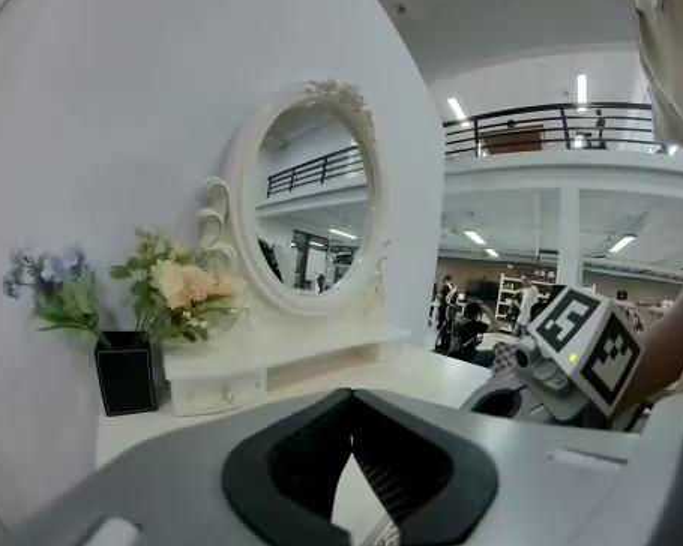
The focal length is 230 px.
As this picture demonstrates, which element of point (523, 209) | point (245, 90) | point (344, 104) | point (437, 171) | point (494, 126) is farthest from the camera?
point (523, 209)

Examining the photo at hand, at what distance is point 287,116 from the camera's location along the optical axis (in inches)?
20.69

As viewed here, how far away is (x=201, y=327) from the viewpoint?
334mm

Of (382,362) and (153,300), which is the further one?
(382,362)

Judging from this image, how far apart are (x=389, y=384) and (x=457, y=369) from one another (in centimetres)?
29.8

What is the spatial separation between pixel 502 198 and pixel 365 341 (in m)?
3.56

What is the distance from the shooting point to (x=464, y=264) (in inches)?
218.78

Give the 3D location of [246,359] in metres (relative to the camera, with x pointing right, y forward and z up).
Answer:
(-0.180, 0.397, -0.163)

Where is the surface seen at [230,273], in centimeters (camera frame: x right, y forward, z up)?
(-23.8, 46.0, -0.1)

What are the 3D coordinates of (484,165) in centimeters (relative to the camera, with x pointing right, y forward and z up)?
(195.7, 263.6, 150.7)

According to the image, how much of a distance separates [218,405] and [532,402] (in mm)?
442

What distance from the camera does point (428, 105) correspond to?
1.12 m

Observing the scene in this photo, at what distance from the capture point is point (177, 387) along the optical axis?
301mm

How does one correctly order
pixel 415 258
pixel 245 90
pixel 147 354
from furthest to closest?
pixel 415 258 > pixel 245 90 > pixel 147 354

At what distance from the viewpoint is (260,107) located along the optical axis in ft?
1.53

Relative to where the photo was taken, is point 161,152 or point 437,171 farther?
point 437,171

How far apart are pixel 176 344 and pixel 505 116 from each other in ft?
15.18

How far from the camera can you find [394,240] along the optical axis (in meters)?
0.90

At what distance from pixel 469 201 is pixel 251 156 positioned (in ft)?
12.79

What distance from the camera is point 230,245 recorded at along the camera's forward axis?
1.494 feet

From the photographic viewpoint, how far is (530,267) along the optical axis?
4988mm

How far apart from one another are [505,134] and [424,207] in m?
3.07

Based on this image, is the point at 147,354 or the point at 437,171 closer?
the point at 147,354
